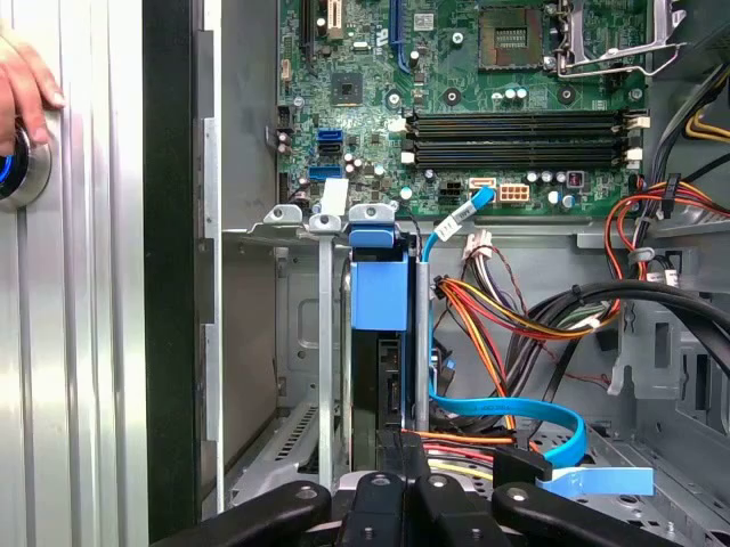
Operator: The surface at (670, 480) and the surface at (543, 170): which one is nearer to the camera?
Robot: surface at (670, 480)
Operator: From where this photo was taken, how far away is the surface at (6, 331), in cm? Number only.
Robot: 35.8
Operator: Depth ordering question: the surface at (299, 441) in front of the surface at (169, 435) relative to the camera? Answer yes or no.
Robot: No.
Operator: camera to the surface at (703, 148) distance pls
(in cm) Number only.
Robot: 29.6
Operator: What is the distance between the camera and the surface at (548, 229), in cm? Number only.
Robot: 30.8
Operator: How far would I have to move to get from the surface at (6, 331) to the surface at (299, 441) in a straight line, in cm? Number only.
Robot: 27.9
